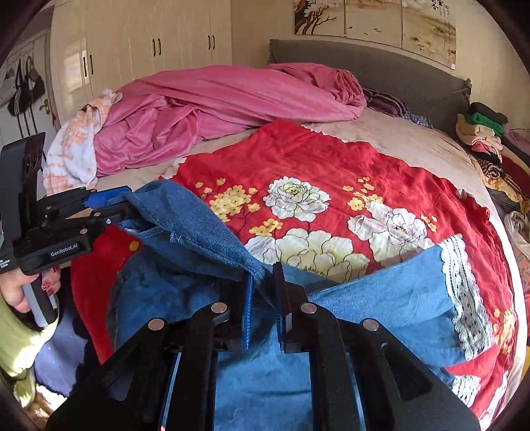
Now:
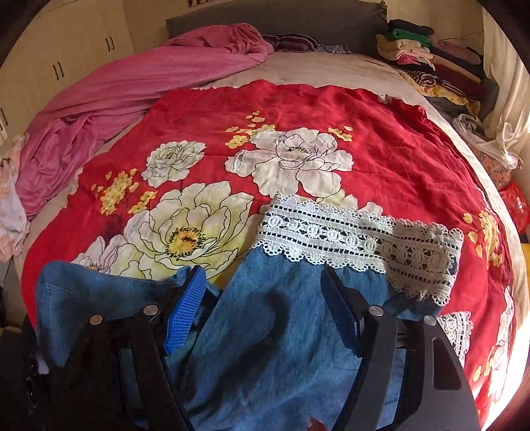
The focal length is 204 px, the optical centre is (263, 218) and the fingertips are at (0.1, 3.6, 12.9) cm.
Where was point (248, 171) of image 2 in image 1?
[366, 236]
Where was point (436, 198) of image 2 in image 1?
[481, 294]
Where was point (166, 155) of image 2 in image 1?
[290, 190]
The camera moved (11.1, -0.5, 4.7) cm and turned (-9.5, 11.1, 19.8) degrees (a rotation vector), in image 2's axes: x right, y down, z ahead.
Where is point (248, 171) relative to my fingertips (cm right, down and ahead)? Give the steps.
Match in image 1: (366, 236)
Lens distortion: too large to triangulate
Depth by eye ≈ 25.2 cm
Right of the camera = (x - centre x) * depth / focal length = (248 - 263) * 25.2 / 204 = -1.9 cm
Down from the camera = (y - centre y) * depth / focal length = (171 - 218) * 25.2 / 204 = -5.8 cm
From the fingertips = (right, down, depth) - fingertips = (-1.9, -5.8, 25.2) - (0.1, 3.6, 12.9) = (-2.0, -9.4, 12.3) cm
Is that point where the fingertips would close? no
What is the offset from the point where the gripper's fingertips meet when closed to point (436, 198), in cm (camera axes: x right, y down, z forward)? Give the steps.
Match in image 1: (481, 294)
Lens distortion: too large to triangulate
Depth by eye ≈ 19.5 cm
Right of the camera ≈ 22.9 cm
Down from the camera ≈ -2.5 cm
From the fingertips = (right, down, depth) - fingertips = (22.9, -2.5, 19.5) - (0.1, 3.6, 12.9) = (22.8, -6.1, 6.6) cm
Is that point where the fingertips would close? no
